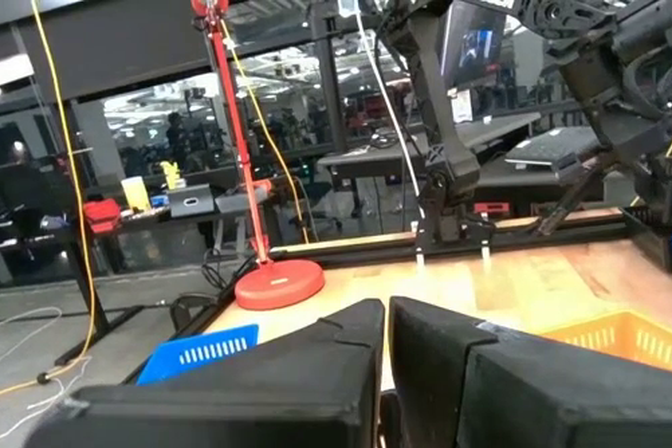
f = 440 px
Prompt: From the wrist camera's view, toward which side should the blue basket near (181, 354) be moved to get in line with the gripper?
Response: right

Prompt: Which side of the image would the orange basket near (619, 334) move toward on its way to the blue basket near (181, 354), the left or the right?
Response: left

